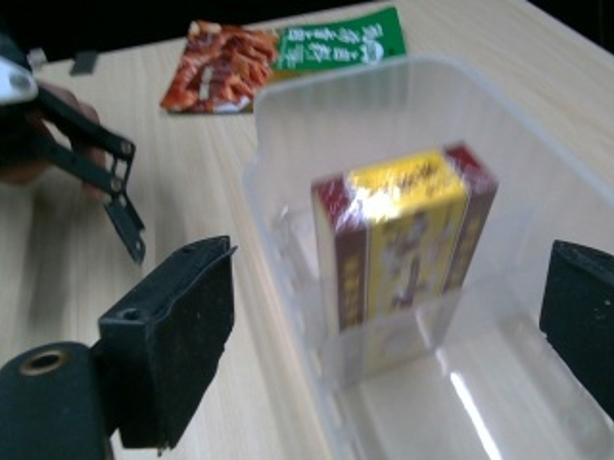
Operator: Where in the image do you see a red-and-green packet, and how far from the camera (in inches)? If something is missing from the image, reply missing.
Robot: (275, 58), 16.3 inches
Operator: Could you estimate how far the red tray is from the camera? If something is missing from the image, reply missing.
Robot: missing
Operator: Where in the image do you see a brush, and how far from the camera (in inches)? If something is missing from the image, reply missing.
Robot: missing
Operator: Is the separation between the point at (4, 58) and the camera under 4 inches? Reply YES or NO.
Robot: NO
